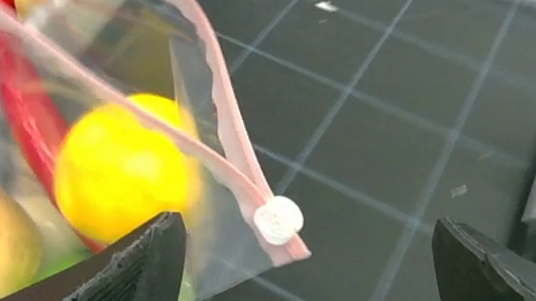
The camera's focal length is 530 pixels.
Measured along the approach axis, the fingertips are short of the red chili at pixel [39, 128] by 10.4 cm.
The arm's lateral step to align the jaws with the red chili at pixel [39, 128] is 13.8 cm to the left.
